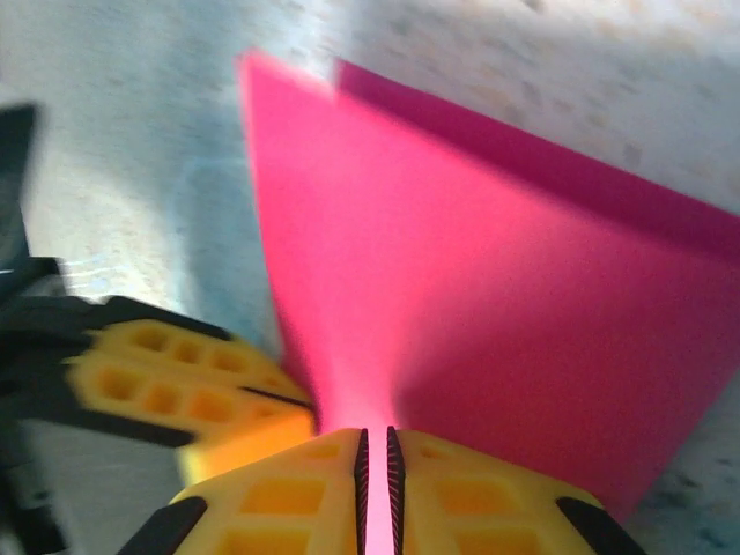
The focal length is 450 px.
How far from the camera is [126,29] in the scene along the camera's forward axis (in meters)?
0.197

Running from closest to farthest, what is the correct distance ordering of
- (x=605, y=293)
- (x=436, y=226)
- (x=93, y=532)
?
(x=605, y=293)
(x=436, y=226)
(x=93, y=532)

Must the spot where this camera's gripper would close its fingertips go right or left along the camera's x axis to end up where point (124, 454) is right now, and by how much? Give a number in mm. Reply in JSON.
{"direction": "left", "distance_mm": 57}

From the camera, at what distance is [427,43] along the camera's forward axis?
85mm

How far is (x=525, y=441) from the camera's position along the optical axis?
77 millimetres

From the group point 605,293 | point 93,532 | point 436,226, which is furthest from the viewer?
point 93,532

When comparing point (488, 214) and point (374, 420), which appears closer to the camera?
point (488, 214)

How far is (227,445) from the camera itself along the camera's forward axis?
0.109 meters

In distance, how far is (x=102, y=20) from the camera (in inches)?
8.64

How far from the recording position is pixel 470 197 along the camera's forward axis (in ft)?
0.254

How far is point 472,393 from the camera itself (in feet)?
0.274

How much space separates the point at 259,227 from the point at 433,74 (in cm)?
7.6

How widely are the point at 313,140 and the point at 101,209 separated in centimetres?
23.2

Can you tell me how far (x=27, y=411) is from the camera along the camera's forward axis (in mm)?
96

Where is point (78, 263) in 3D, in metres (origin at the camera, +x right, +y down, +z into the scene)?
(-0.242, -0.016, 0.369)

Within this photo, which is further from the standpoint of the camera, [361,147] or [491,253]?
[361,147]

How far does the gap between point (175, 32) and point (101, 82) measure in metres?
0.106

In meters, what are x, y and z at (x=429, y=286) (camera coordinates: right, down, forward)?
(0.011, 0.001, 0.088)

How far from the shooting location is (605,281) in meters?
0.062

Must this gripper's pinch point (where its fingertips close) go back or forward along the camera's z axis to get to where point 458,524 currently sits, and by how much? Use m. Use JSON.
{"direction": "back", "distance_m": 0.036}

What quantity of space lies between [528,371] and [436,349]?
20 millimetres

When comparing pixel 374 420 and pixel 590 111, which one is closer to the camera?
pixel 590 111

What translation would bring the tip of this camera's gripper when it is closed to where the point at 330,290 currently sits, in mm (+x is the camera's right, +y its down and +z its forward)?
(-12, -32, 22)

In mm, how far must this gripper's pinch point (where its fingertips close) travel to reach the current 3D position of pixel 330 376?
33

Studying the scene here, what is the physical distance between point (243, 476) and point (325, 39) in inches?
3.70

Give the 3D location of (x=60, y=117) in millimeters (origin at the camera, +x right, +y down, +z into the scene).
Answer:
(-224, -119, 323)
